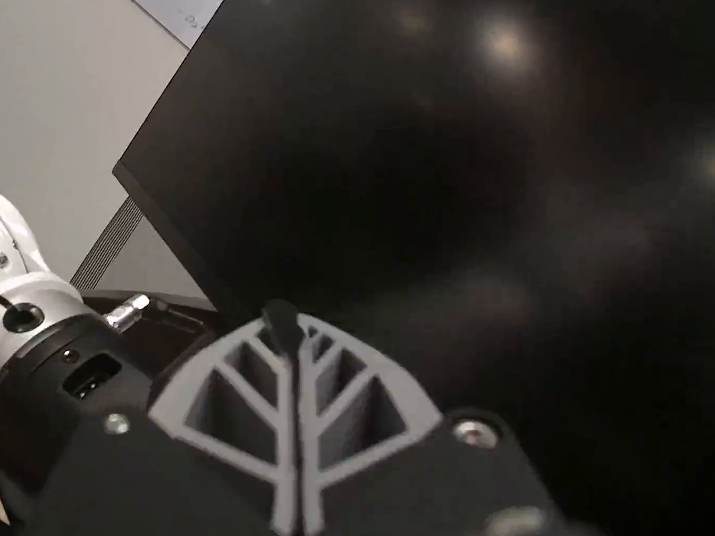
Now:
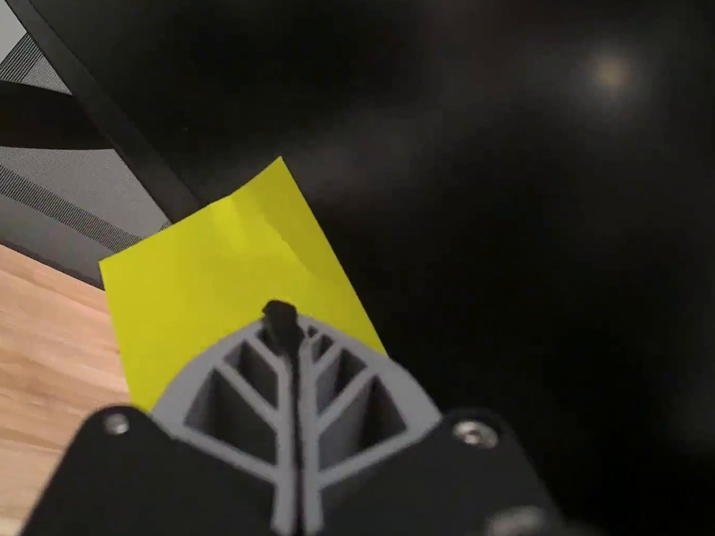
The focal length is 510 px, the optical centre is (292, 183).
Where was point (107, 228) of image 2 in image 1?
hidden
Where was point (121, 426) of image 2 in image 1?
on the gripper
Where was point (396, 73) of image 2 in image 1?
[632, 408]
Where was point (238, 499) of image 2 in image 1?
on the gripper
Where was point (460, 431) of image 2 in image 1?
on the gripper
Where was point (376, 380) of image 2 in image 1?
on the gripper
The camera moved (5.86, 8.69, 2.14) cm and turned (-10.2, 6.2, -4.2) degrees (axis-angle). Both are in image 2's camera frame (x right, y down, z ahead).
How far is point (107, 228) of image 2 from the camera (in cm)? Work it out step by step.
Match in image 1: hidden, so can't triangulate
Depth by eye ≈ 95.0 cm
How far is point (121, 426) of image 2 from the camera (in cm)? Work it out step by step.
Match in image 1: it moves with the camera, so can't triangulate
Depth by eye ≈ 7.3 cm
